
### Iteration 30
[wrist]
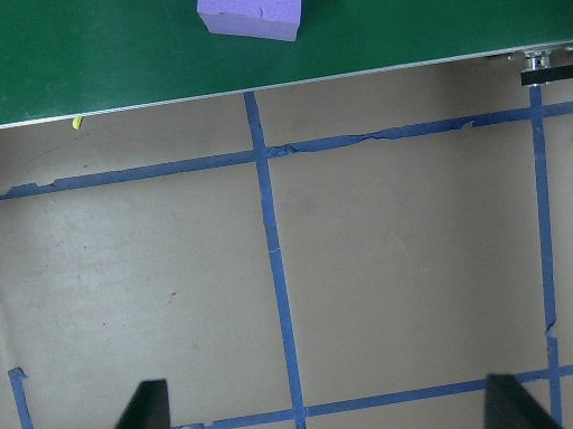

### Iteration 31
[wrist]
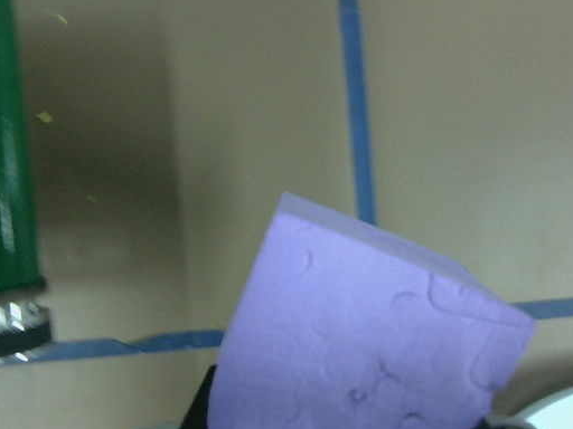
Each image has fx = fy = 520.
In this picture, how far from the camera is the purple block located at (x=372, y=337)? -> Roughly 0.124 metres.
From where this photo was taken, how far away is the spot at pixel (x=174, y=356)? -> Roughly 0.279 metres.
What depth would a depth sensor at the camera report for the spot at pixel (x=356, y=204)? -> Roughly 0.274 metres.
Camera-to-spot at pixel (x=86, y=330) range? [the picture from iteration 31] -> Roughly 0.276 metres.
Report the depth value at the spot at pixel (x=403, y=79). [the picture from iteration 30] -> Roughly 0.433 metres.
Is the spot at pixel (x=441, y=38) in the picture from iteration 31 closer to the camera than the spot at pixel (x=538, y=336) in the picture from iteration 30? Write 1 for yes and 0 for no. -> 1
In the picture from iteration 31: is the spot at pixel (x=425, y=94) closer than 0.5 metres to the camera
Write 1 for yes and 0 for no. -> 1
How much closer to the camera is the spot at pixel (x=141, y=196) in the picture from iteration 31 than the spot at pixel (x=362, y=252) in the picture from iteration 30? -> 0.187 metres.
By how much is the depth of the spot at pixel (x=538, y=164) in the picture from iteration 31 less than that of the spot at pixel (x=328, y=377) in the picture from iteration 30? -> 0.204 metres.
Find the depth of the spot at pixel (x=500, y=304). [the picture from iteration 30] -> Roughly 0.471 metres.
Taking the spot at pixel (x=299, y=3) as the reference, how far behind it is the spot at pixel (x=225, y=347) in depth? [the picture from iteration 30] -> Roughly 0.159 metres.
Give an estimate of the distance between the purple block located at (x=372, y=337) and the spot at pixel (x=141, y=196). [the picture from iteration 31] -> Roughly 0.180 metres.
